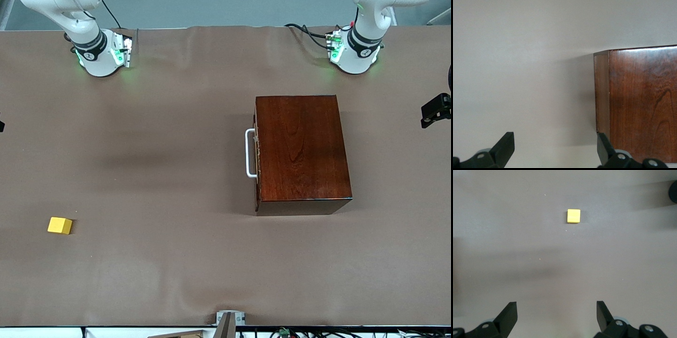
What's the camera-distance offset of pixel x=526, y=62 beyond pixel x=663, y=59, in centimetres?
=> 21.9 cm
Which one is more in the foreground, the box at x=643, y=107 or pixel x=559, y=22?
=> the box at x=643, y=107
Identify whichever of pixel x=596, y=107 and pixel x=656, y=93 lies farther from the camera.
=> pixel x=596, y=107
depth of pixel x=563, y=31
(Unit: centimetres)
=> 56.4 cm
How far away from the viewer does pixel x=603, y=6 sit, in centimetres?
=> 54.6 cm
The box at x=643, y=107 to pixel x=656, y=93, how far, in centimetres?
=> 5.1 cm
